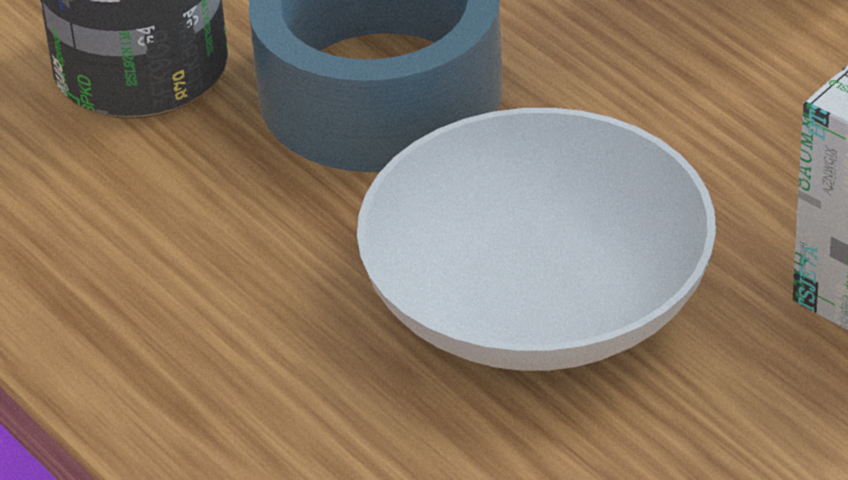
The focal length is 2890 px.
* **the bowl at pixel 536,237 camera range:** 1122 millimeters
* **camera depth of pixel 201,263:** 1126 millimeters
* **camera-to-pixel 432,223 distance:** 1119 millimeters
* **sensor-to-pixel 469,273 distance:** 1109 millimeters
* **3D dist pixel 292,53 to the bowl at pixel 536,237:** 122 millimeters
* **pixel 677,263 z-depth:** 1091 millimeters
* **depth reading for pixel 292,53:** 1142 millimeters
* **line length pixel 432,223 to pixel 585,313:** 73 millimeters
